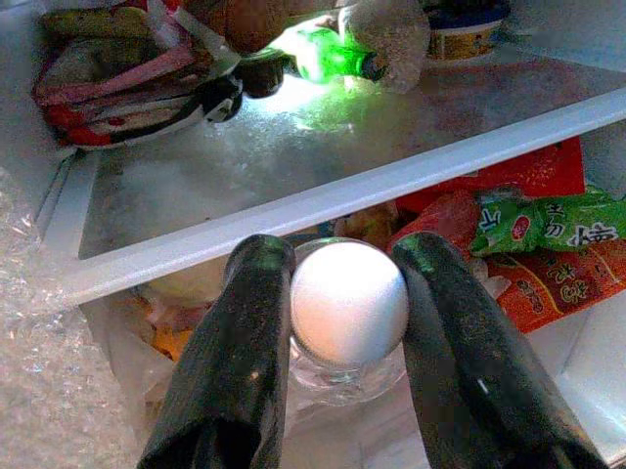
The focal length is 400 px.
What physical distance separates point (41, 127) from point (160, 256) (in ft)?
0.752

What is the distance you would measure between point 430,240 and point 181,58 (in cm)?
39.4

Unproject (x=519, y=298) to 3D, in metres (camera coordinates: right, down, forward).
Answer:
(0.211, 0.066, 0.405)

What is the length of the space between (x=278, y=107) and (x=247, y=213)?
234 mm

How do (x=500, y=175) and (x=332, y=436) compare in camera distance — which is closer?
(x=500, y=175)

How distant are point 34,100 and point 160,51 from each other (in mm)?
127

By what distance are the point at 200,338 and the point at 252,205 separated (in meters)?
0.246

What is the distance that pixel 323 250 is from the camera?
3.55 inches

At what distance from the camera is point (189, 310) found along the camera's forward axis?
0.372 m

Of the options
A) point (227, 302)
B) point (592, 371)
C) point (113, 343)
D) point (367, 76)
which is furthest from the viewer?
point (592, 371)

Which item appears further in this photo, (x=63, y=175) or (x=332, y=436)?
(x=332, y=436)

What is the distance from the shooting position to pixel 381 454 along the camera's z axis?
557 millimetres

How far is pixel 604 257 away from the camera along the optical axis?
1.384ft

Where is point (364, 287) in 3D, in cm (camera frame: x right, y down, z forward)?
(1.1, 1.2, 8.7)

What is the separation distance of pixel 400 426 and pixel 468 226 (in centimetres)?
30.8

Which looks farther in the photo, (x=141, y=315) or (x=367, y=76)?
(x=367, y=76)

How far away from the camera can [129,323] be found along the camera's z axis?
1.058 ft

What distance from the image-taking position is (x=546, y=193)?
383 millimetres

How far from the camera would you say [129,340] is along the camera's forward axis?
1.048ft

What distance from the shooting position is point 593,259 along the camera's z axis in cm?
42.4

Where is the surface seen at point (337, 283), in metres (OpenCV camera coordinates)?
(0.005, 0.011, 0.087)

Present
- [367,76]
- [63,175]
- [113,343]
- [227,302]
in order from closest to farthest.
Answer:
[227,302]
[113,343]
[63,175]
[367,76]

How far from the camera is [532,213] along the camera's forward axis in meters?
0.403
